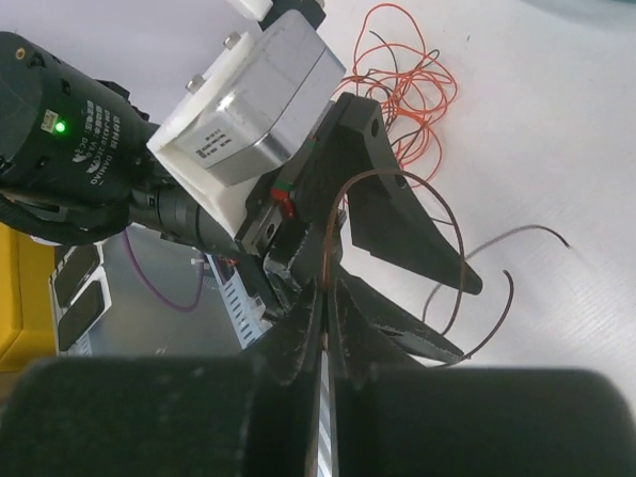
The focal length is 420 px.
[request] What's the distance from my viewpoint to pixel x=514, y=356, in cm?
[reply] 35.0 cm.
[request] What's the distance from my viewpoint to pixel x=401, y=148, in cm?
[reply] 45.8 cm.
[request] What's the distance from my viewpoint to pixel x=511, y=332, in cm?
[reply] 35.5 cm.
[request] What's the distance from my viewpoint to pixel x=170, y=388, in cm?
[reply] 3.3 cm.
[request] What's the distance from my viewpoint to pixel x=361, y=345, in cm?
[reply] 8.6 cm.
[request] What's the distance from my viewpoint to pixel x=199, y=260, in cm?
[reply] 63.2 cm.
